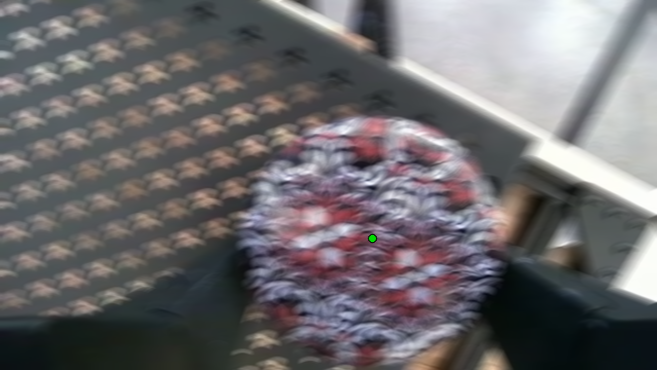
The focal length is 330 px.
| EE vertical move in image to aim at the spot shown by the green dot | Up. |
